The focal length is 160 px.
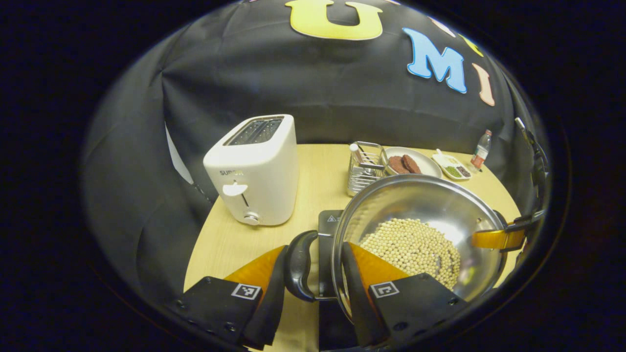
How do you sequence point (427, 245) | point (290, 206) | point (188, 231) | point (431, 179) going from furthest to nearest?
point (188, 231) → point (290, 206) → point (431, 179) → point (427, 245)

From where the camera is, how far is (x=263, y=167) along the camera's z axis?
0.203 metres

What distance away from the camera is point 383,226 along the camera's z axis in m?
0.214

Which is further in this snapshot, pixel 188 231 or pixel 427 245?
pixel 188 231

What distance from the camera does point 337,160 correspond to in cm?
49.5

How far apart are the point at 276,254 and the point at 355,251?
0.069 m

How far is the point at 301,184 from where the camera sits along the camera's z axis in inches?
16.17

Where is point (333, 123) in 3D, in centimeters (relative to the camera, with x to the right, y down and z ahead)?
(6.9, -22.2, 51.7)

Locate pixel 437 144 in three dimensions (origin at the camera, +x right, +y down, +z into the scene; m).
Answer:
(0.582, -0.186, 0.545)

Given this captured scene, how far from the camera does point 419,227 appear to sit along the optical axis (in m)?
0.204

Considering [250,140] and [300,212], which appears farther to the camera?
[300,212]

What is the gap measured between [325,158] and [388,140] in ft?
0.919

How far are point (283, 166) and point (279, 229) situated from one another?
14.9 centimetres

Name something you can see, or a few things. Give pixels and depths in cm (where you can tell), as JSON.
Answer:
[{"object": "black cooktop", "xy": [326, 227], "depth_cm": 24.0}, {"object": "white toaster", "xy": [254, 168], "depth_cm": 19.6}, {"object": "wire rack", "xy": [364, 166]}]

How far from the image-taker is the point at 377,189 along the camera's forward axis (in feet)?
0.634

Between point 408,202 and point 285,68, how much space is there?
1.700 ft

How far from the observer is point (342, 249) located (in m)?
0.126

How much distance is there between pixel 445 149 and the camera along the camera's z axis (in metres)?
0.559
